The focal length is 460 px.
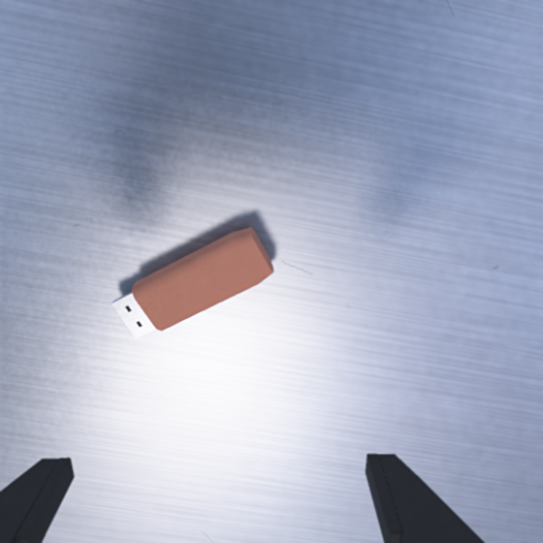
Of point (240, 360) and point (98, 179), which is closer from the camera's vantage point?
point (98, 179)

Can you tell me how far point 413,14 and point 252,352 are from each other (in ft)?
0.370

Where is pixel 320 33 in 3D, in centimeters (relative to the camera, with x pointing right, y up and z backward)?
(1.3, 6.4, -12.4)

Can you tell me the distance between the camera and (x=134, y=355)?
0.161 m

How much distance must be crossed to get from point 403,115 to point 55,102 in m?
0.099

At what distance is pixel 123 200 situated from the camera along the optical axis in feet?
0.460

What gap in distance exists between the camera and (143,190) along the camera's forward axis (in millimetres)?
139

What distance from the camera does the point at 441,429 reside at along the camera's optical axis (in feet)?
0.569

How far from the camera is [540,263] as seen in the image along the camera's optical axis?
14.9cm

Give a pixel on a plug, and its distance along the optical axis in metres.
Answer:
[195, 283], 0.140 metres

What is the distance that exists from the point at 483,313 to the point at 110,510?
0.164 m

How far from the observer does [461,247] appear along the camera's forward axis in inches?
5.77

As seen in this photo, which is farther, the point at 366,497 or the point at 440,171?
the point at 366,497

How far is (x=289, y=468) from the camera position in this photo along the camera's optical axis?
180mm

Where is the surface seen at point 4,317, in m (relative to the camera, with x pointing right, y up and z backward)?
(-0.090, -0.015, -0.155)

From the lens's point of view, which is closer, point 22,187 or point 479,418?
point 22,187

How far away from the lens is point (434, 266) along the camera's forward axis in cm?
14.9
